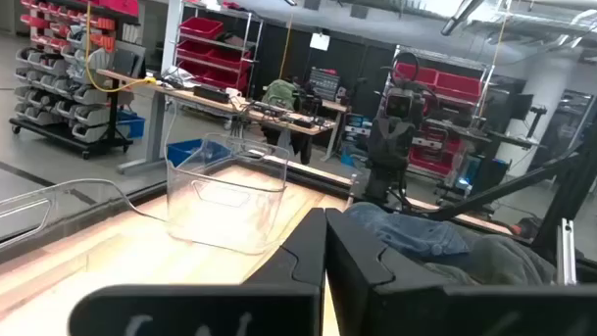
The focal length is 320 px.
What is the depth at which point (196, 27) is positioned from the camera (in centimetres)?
466.9

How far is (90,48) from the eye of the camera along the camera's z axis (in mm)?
2596

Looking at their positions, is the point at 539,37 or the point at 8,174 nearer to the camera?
the point at 8,174

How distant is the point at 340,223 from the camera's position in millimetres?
90

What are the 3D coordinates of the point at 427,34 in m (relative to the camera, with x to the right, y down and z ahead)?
(1.885, -1.943, 4.618)

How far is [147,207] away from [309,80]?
4.274 meters

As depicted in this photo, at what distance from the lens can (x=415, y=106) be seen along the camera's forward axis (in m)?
0.588

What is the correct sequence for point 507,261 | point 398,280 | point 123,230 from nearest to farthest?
1. point 398,280
2. point 123,230
3. point 507,261

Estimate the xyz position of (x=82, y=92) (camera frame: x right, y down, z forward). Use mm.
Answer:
(-1850, -647, 2687)

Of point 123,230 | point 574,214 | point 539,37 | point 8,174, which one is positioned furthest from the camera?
point 539,37

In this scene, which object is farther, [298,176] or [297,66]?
[297,66]

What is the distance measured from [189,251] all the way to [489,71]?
5.050 metres

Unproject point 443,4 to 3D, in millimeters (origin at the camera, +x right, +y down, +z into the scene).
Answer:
(2082, -2350, 4540)

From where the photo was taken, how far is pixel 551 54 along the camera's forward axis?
4.208 metres

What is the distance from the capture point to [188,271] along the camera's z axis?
390mm

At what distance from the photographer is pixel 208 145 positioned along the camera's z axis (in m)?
0.644

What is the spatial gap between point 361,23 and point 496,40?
189.8 centimetres

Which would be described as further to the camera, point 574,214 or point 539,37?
point 539,37

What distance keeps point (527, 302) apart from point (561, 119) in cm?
512.8

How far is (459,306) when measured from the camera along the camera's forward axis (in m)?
0.035

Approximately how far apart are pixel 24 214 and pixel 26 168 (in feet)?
8.715

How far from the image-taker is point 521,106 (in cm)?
362.8

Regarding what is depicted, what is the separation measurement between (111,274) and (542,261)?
696 millimetres
